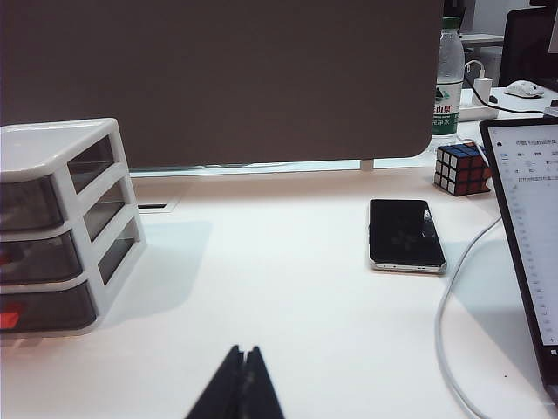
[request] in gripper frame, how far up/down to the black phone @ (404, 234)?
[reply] Down: 185 mm.
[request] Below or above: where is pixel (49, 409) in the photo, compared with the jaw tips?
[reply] Below.
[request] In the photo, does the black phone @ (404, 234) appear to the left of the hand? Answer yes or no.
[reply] No.
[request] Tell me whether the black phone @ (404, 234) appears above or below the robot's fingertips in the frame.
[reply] Above.
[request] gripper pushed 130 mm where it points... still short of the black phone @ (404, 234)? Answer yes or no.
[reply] Yes.
